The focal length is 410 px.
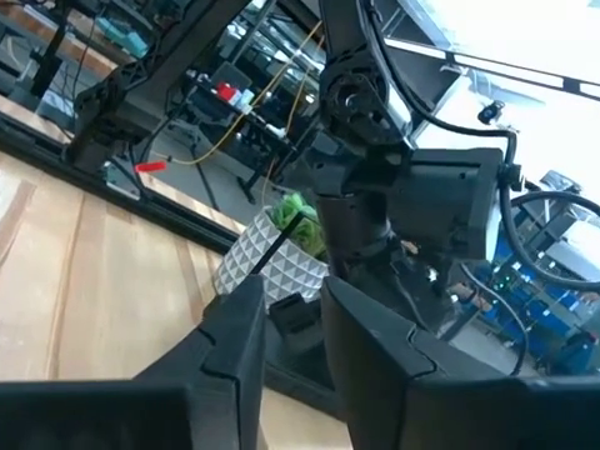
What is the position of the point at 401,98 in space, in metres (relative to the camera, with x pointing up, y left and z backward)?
(0.096, -0.076, -0.315)

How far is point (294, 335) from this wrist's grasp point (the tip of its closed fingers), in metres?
0.259

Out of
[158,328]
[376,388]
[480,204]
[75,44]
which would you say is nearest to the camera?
[376,388]

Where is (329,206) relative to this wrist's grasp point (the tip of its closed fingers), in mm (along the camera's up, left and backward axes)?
(32, -22, -215)

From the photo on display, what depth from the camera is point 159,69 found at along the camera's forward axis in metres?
0.482

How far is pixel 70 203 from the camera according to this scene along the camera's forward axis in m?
0.470

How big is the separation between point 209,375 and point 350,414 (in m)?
0.043

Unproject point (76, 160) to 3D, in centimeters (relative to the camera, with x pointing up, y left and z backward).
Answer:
(8.5, 29.5, -51.0)

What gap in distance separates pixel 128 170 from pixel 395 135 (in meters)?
0.429

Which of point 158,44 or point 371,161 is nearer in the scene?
point 371,161

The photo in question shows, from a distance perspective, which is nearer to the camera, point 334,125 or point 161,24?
point 334,125

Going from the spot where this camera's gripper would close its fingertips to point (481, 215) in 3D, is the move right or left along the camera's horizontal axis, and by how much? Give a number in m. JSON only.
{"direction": "right", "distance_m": 0.118}

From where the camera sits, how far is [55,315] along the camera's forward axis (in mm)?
317

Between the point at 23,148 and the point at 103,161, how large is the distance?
0.095 metres

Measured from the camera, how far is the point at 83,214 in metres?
0.471

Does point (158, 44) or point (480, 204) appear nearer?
point (480, 204)

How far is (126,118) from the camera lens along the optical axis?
500 millimetres

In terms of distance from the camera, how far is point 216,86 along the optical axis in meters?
4.050

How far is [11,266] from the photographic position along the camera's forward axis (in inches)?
12.84

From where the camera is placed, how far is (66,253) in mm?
392

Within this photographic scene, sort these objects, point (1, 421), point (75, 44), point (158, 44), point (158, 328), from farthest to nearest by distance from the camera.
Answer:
point (75, 44) → point (158, 44) → point (158, 328) → point (1, 421)

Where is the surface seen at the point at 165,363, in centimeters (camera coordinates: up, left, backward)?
(-2.1, 2.1, -6.1)

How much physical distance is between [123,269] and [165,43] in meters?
0.275

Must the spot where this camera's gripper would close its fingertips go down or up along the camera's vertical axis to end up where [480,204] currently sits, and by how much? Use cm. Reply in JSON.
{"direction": "up", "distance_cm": 3.1}

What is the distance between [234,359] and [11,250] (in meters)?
0.373

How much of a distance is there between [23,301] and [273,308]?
0.204 m

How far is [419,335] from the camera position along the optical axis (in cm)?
7.5
